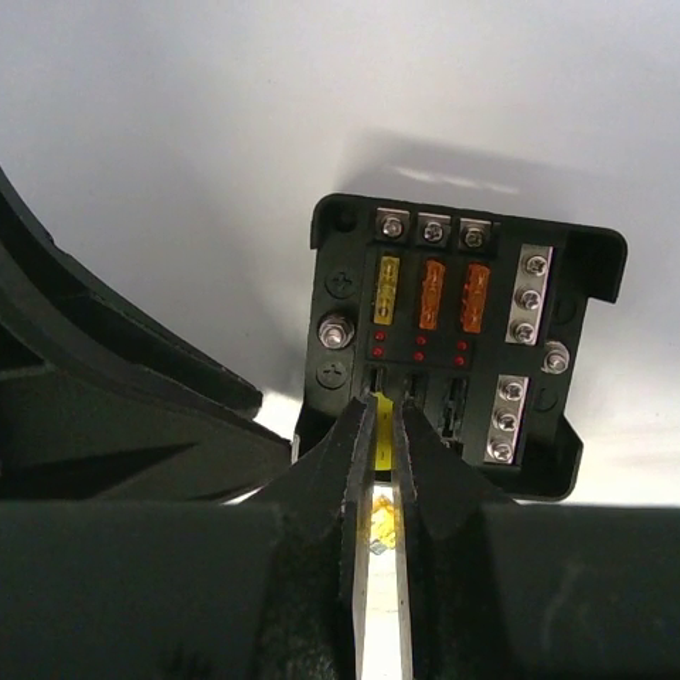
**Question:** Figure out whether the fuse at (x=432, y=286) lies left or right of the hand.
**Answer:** Right.

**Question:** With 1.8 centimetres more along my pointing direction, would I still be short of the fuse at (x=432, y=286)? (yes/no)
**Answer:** Yes.

